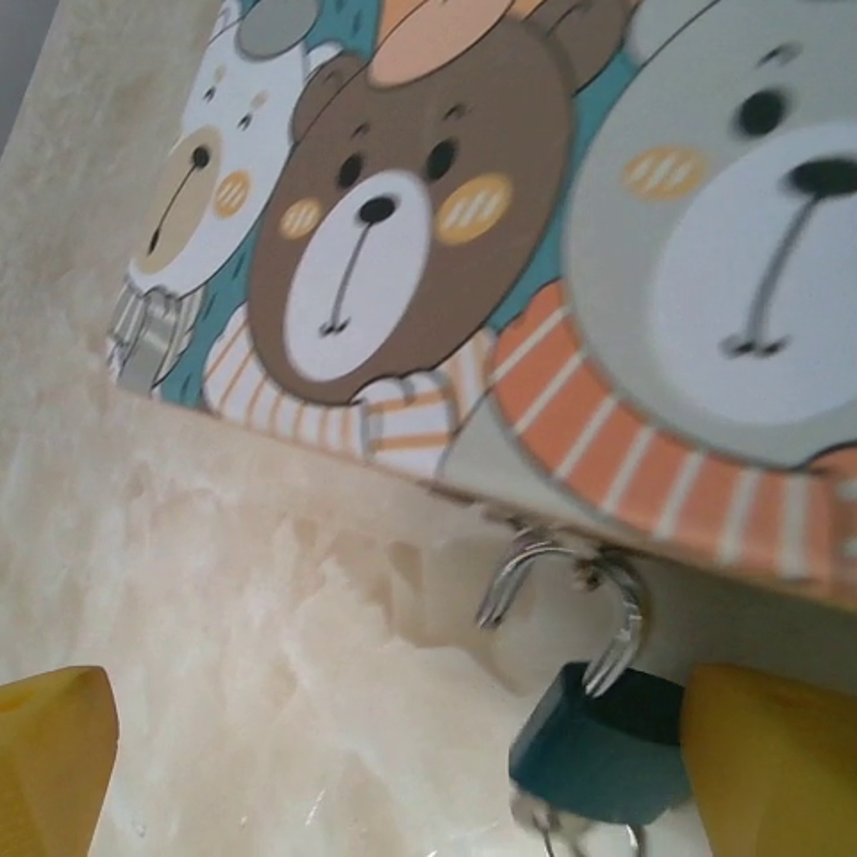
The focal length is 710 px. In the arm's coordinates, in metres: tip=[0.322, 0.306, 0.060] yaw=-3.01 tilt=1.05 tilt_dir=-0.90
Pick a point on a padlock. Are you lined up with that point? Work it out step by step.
Padlock: pixel (595, 747)
Where the gripper would land if lowered vertically: (507, 703)
Gap right in the image ≈ 0.016 m
Gap up in the image ≈ -0.006 m
Image right, in the arm's axes = (cos(yaw), sin(yaw)) = (cos(-3.01), sin(-3.01)) = (-0.991, -0.131)
Image up, in the arm's axes = (-sin(yaw), cos(yaw)) = (0.131, -0.991)
Move = gap right * image right + gap up * image up = 0.016 * (-0.991, -0.131) + (-0.006) * (0.131, -0.991) = (-0.017, 0.004) m
New position = tip + move = (0.322, 0.306) + (-0.017, 0.004) = (0.305, 0.310) m
Length of the move = sqrt((-0.017)^2 + 0.004^2) = 0.017 m
Lined up (within 0.02 m)? 0.017 < 0.02, so yes
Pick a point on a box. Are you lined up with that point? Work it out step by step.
Box: pixel (538, 234)
Where the gripper would land if lowered vertically: (507, 703)
Gap right in the image ≈ 0.041 m
Gap up in the image ≈ 0.040 m
Image right, in the arm's axes = (cos(yaw), sin(yaw)) = (cos(-3.01), sin(-3.01)) = (-0.991, -0.131)
Image up, in the arm's axes = (-sin(yaw), cos(yaw)) = (0.131, -0.991)
Move = gap right * image right + gap up * image up = 0.041 * (-0.991, -0.131) + 0.040 * (0.131, -0.991) = (-0.035, -0.045) m
New position = tip + move = (0.322, 0.306) + (-0.035, -0.045) = (0.287, 0.261) m
Length of the move = sqrt((-0.035)^2 + (-0.045)^2) = 0.057 m
Lined up (within 0.02 m)? 0.057 >= 0.02, so no
